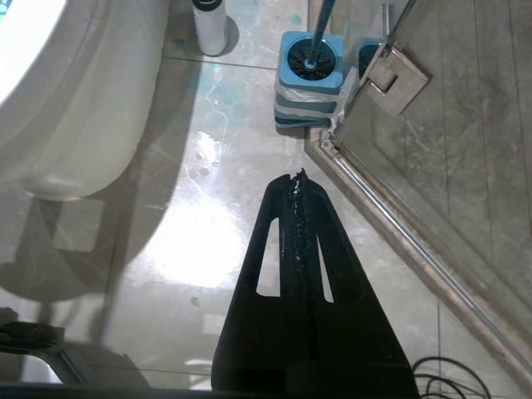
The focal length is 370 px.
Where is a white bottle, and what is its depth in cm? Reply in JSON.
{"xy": [210, 26], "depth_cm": 67.7}
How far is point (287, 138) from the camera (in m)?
0.742
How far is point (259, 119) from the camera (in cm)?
74.7
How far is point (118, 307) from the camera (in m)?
0.635
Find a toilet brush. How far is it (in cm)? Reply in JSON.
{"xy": [320, 26], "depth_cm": 50.5}
